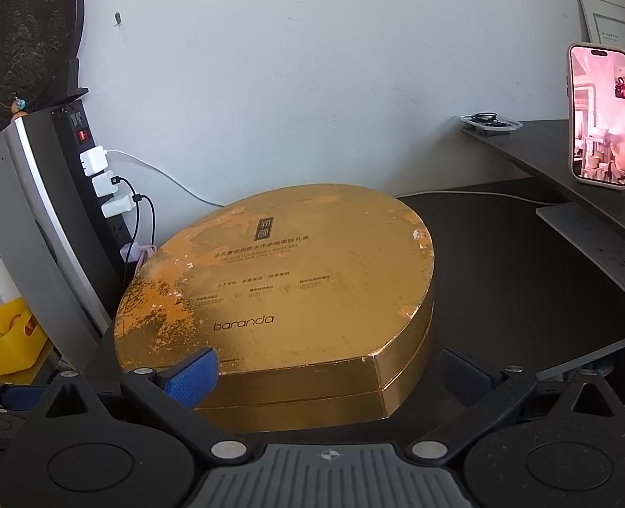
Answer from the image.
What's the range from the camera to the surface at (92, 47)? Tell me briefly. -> The surface at (92, 47) lies at roughly 507 millimeters from the camera.
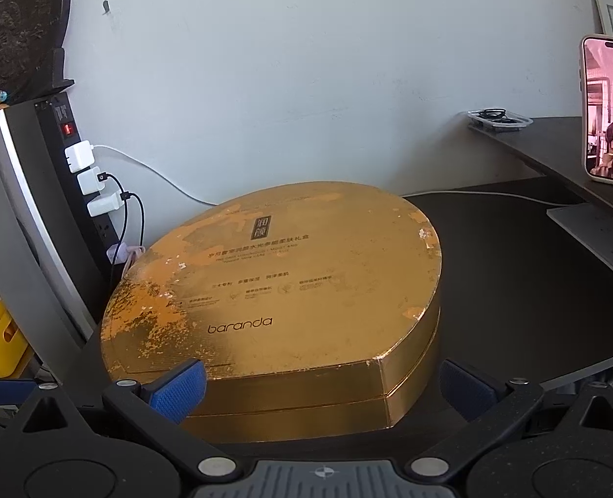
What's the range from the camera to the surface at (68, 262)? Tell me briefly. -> The surface at (68, 262) lies at roughly 564 millimeters from the camera.
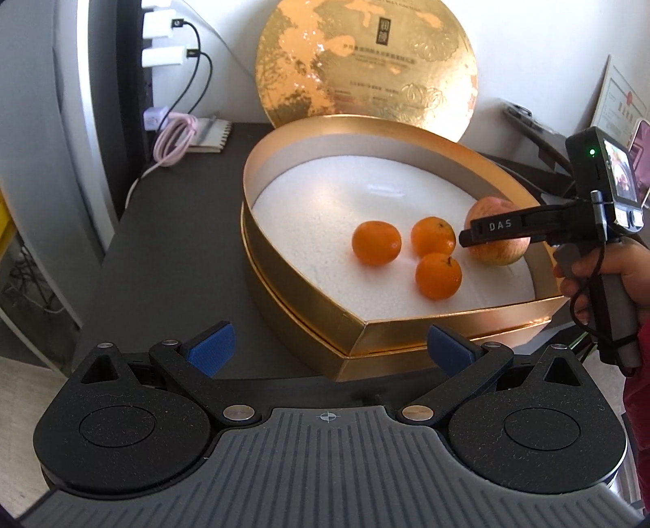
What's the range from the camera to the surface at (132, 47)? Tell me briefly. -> The surface at (132, 47) lies at roughly 277 millimeters from the camera.
